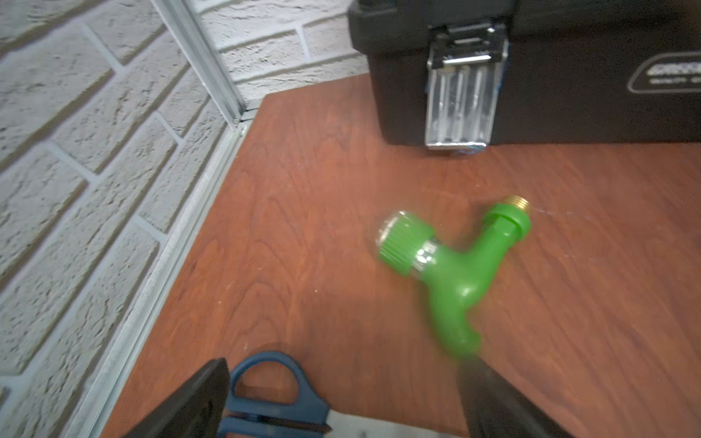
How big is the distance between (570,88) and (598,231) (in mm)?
94

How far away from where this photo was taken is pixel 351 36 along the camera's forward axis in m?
0.18

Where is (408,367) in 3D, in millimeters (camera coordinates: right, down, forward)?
(38, 79, 146)

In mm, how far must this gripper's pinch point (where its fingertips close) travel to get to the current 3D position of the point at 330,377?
68

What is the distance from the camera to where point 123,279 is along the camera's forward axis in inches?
10.58

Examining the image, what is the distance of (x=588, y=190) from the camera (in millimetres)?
184

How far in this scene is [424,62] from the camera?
0.18m

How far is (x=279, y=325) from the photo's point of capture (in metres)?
0.18

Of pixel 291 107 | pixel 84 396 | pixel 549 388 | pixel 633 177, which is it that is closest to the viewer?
pixel 549 388

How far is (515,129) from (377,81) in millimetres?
120

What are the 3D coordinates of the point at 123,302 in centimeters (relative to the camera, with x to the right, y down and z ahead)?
(-24.1, 7.7, 26.6)

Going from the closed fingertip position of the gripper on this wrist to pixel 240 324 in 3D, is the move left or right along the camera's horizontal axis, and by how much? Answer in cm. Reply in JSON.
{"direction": "left", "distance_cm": 7.9}

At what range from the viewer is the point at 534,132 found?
0.20 metres

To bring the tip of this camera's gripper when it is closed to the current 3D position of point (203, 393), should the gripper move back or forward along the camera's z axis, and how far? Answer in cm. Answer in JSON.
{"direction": "back", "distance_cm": 1.8}

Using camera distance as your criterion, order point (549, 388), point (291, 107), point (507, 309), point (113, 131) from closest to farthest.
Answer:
point (549, 388) → point (507, 309) → point (113, 131) → point (291, 107)

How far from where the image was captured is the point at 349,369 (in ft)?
0.50

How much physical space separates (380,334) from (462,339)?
0.05m

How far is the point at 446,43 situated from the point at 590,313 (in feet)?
0.58

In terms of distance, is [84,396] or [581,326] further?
[84,396]

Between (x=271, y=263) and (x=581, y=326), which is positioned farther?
(x=271, y=263)

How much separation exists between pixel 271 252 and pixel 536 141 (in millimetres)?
245

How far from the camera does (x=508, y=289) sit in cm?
15.8

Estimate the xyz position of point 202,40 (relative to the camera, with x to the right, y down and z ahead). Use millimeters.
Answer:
(-206, -251, 354)

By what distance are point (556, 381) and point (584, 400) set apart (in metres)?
0.01

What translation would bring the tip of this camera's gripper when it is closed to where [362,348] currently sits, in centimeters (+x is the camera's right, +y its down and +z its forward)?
(1.1, 2.3, 6.2)

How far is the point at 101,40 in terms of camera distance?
0.847 ft
